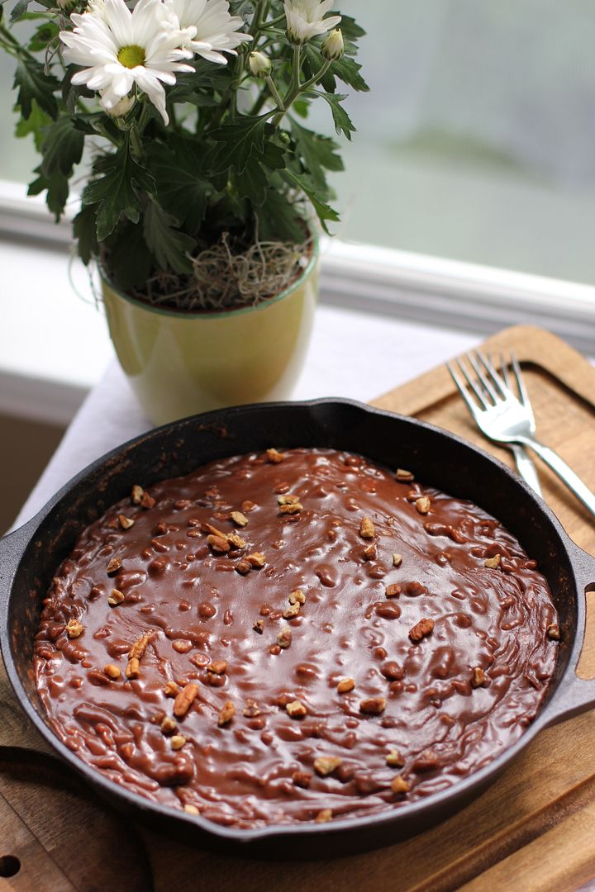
camera depth of the chocolate cake (inches) ... 31.5
physical length of the chocolate cake (inches) ... 11.2
